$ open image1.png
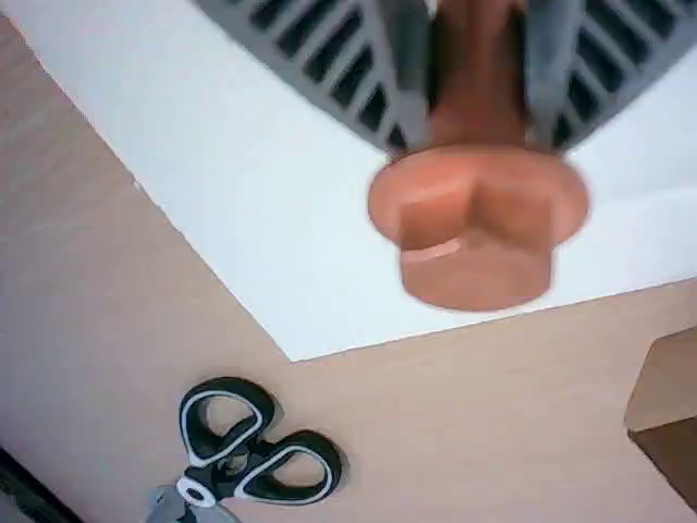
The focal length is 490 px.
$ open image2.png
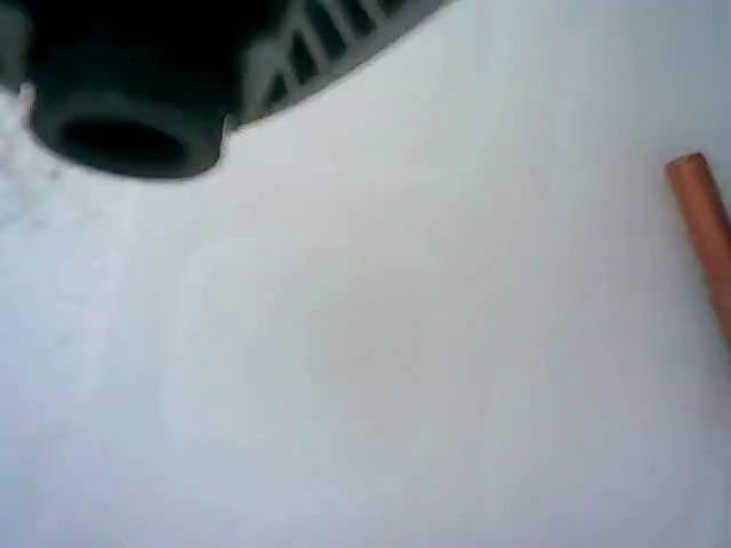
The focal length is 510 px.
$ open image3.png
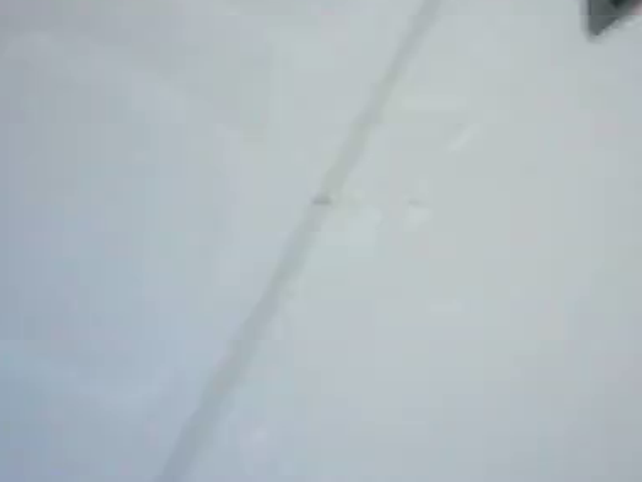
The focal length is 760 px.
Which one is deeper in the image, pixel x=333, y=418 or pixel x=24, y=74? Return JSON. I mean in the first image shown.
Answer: {"answer": "pixel x=333, y=418"}
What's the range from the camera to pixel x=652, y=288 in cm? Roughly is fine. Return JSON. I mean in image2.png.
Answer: {"answer_cm": 24}
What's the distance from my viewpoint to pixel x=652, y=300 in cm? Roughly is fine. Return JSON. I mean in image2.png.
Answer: {"answer_cm": 24}
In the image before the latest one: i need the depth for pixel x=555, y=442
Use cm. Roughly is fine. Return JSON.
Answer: {"answer_cm": 23}
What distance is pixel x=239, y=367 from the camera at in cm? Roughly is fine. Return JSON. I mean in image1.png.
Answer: {"answer_cm": 25}
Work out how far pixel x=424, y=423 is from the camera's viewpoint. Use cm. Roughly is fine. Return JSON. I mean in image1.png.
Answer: {"answer_cm": 24}
